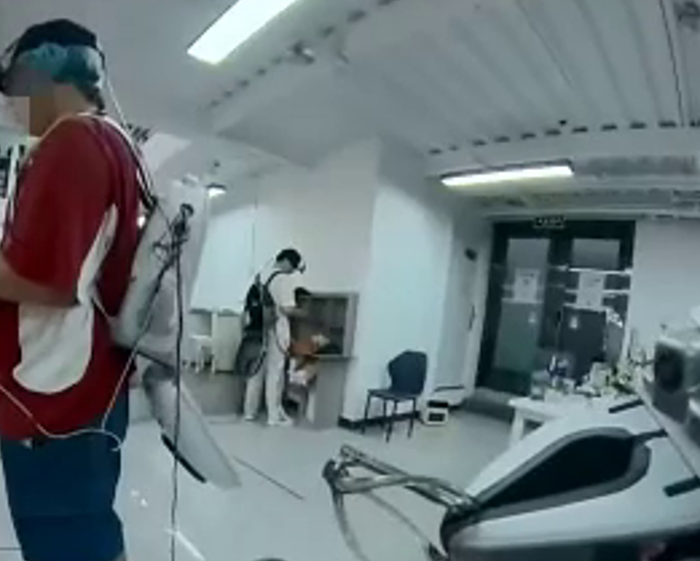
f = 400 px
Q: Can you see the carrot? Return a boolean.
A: False
Q: How far does the spot at pixel (127,530) lie from the point of view of this shot?
A: The depth of the spot at pixel (127,530) is 144.4 cm.
